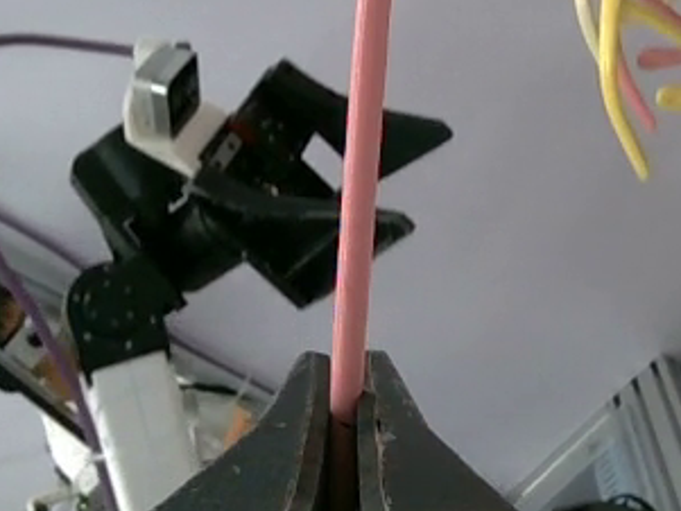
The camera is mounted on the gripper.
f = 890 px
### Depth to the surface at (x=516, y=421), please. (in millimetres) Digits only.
1018

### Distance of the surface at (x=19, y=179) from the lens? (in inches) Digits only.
35

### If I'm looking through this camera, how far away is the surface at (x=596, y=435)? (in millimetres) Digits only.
979

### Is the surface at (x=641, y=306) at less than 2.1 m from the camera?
Yes

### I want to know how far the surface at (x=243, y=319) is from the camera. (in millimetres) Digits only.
966

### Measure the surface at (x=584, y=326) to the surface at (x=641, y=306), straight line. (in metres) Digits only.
0.06

